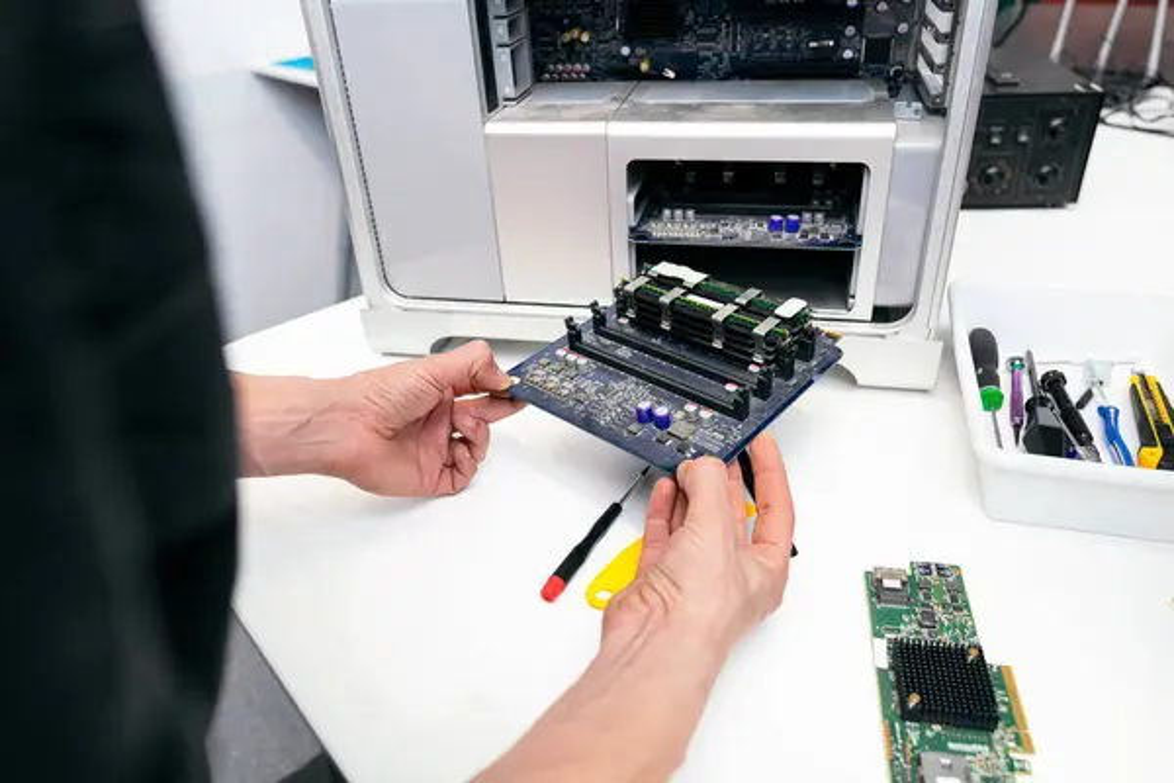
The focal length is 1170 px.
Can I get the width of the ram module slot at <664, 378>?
0.9 centimeters
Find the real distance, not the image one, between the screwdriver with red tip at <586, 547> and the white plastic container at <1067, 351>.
37.3 centimeters
